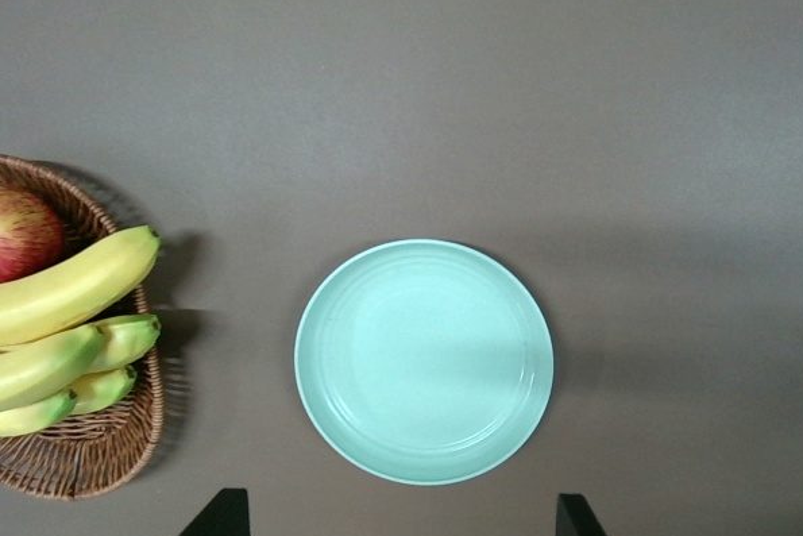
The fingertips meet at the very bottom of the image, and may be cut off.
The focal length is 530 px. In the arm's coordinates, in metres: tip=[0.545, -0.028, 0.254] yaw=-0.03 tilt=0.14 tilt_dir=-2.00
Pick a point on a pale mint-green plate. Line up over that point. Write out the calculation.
Pale mint-green plate: pixel (424, 349)
Where the gripper would land: (440, 333)
Error right in the image ≈ -0.014 m
Error up in the image ≈ -0.013 m
Image right, in the arm's axes = (cos(yaw), sin(yaw)) = (cos(-0.03), sin(-0.03)) = (1.000, -0.030)
Image up, in the arm's axes = (-sin(yaw), cos(yaw)) = (0.030, 1.000)
Move = error right × image right + error up × image up = -0.014 × (1.000, -0.030) + (-0.013) × (0.030, 1.000) = (-0.014, -0.013) m
New position = tip + move = (0.545, -0.028) + (-0.014, -0.013) = (0.531, -0.041) m
Length of the move = √((-0.014)² + (-0.013)²) = 0.019 m
Lined up before the move (within 0.02 m)? 0.019 < 0.02, so yes
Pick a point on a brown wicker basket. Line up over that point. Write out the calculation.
Brown wicker basket: pixel (88, 454)
Where the gripper would land: (440, 333)
Error right in the image ≈ -0.308 m
Error up in the image ≈ -0.107 m
Image right, in the arm's axes = (cos(yaw), sin(yaw)) = (cos(-0.03), sin(-0.03)) = (1.000, -0.030)
Image up, in the arm's axes = (-sin(yaw), cos(yaw)) = (0.030, 1.000)
Move = error right × image right + error up × image up = -0.308 × (1.000, -0.030) + (-0.107) × (0.030, 1.000) = (-0.311, -0.098) m
New position = tip + move = (0.545, -0.028) + (-0.311, -0.098) = (0.234, -0.126) m
Length of the move = √((-0.311)² + (-0.098)²) = 0.326 m
Lined up before the move (within 0.02 m)? 0.326 ≥ 0.02, so no
